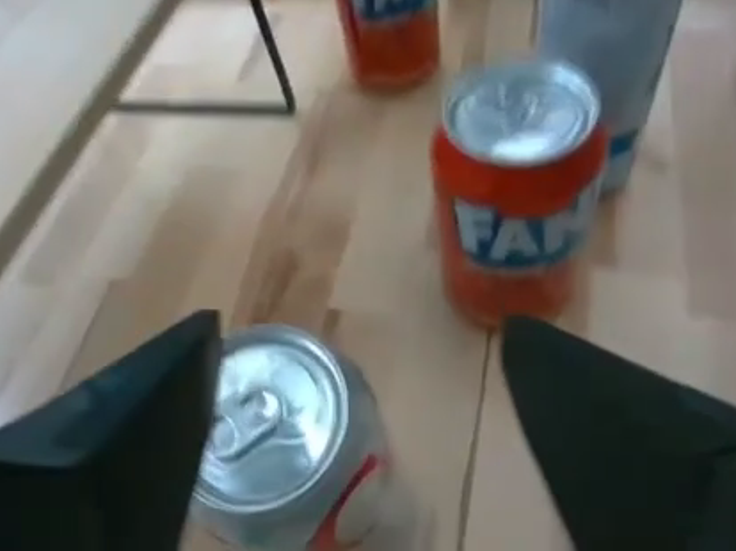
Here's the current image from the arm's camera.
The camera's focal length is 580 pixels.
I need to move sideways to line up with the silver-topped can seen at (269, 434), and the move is 22 mm left.
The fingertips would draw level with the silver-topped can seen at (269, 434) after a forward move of 34 mm.
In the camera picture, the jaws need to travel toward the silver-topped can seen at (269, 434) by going down.
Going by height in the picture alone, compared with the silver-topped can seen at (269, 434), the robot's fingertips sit higher.
